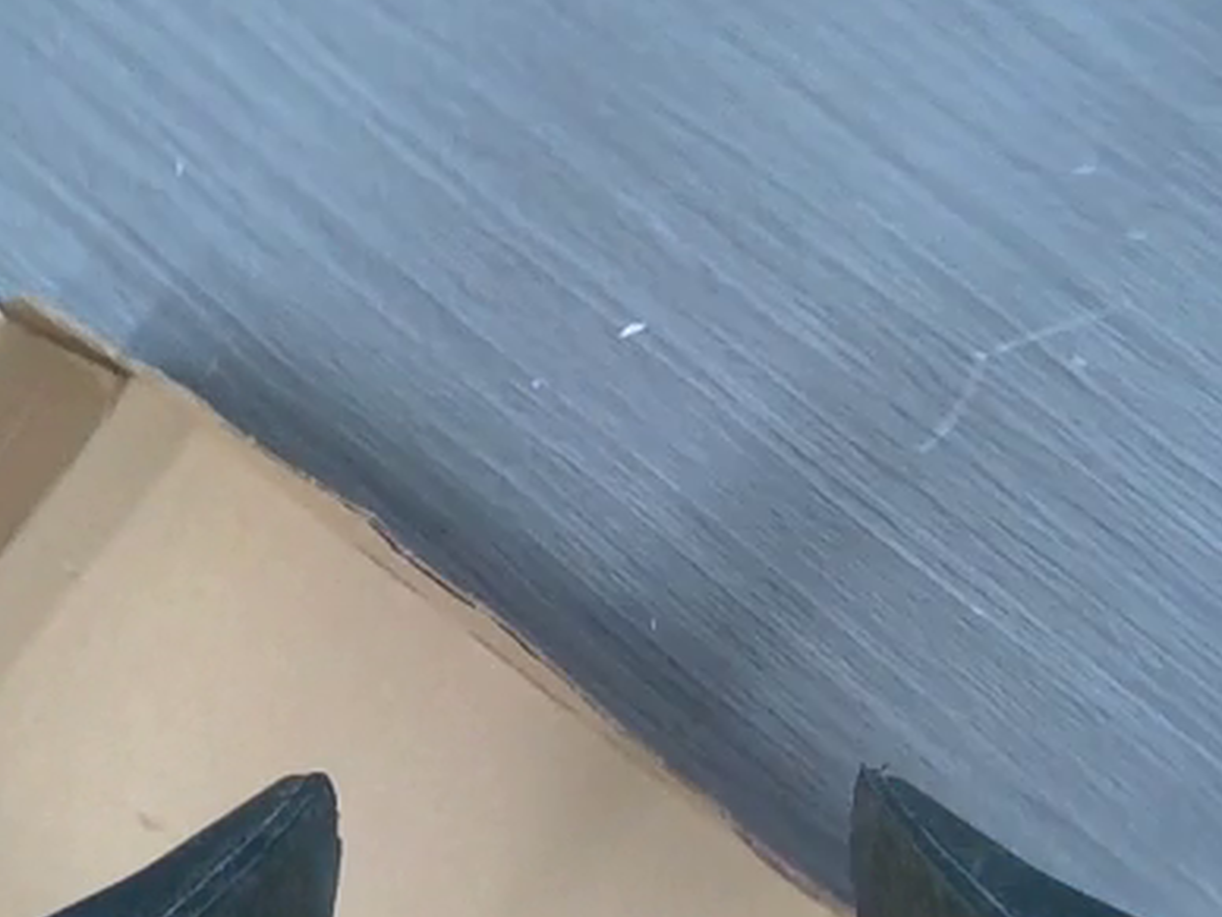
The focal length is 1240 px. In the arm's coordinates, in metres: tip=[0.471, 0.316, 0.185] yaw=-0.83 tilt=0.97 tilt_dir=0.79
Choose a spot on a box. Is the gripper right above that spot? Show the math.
Box: pixel (74, 616)
Going straight down, the gripper lands at: (634, 776)
Offset right in the image ≈ -0.150 m
Offset up in the image ≈ 0.042 m
Image right, in the arm's axes = (cos(yaw), sin(yaw)) = (cos(-0.83), sin(-0.83)) = (0.675, -0.738)
Image up, in the arm's axes = (-sin(yaw), cos(yaw)) = (0.738, 0.675)
Move = offset right * image right + offset up * image up = -0.150 * (0.675, -0.738) + 0.042 * (0.738, 0.675) = (-0.070, 0.139) m
Goal = tip + move = (0.471, 0.316) + (-0.070, 0.139) = (0.401, 0.455) m
Length of the move = sqrt((-0.070)^2 + 0.139^2) = 0.156 m
Lined up (within 0.02 m)? 0.156 >= 0.02, so no
